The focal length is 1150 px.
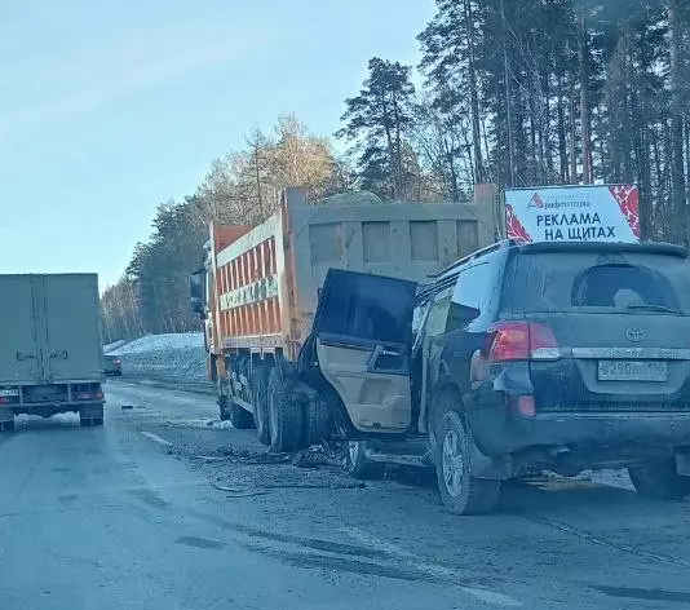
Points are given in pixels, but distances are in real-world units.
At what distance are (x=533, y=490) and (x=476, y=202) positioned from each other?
15.7ft

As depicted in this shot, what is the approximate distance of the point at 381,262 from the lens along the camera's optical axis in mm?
13848

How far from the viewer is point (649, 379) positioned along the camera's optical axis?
8271 millimetres

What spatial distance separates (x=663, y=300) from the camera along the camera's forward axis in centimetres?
842

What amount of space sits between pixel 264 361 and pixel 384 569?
29.5 feet

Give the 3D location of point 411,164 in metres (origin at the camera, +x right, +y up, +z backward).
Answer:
(3.50, 7.37, -60.12)

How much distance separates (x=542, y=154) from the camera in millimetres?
48358

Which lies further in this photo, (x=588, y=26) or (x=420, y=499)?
(x=588, y=26)

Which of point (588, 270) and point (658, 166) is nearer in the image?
point (588, 270)

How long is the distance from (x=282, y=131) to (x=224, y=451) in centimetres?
6187

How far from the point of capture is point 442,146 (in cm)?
5876

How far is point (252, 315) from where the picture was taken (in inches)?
676

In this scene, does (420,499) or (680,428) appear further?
(420,499)

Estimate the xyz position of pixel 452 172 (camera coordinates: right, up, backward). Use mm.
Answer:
(5517, 6769, -58354)

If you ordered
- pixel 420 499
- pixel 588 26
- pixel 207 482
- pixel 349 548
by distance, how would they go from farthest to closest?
pixel 588 26 > pixel 207 482 > pixel 420 499 > pixel 349 548

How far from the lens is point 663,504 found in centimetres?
935

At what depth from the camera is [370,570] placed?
24.5ft

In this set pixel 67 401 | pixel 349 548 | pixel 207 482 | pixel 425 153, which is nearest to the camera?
pixel 349 548

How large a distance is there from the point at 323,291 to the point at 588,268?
398 centimetres

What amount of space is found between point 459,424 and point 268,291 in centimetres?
693

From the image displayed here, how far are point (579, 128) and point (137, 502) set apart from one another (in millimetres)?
37042

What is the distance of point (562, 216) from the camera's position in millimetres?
13782

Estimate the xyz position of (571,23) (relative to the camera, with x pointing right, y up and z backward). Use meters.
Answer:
(8.06, 9.99, -40.03)
